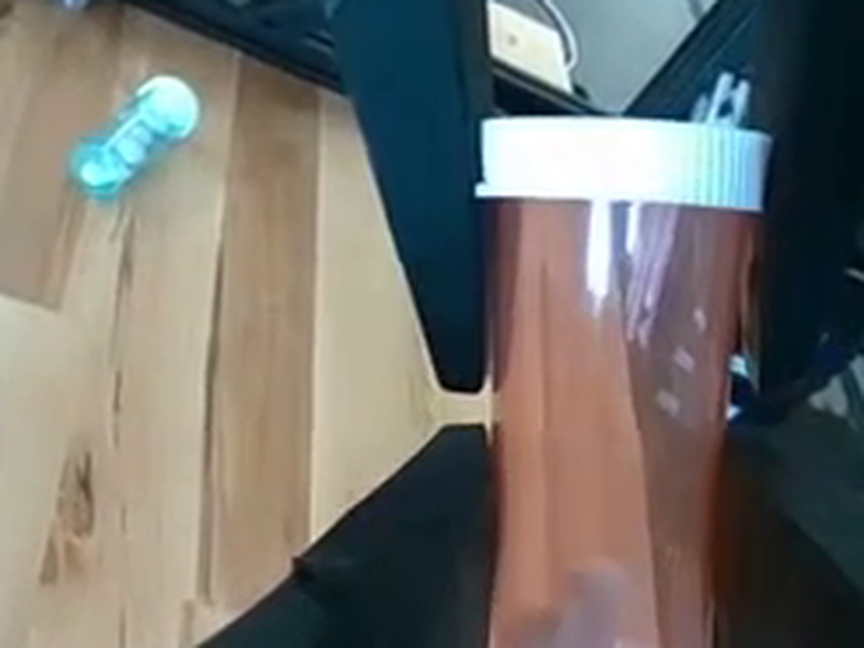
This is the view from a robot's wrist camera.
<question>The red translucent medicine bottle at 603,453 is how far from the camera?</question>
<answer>96 millimeters</answer>
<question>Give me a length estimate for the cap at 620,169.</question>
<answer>24 millimeters</answer>
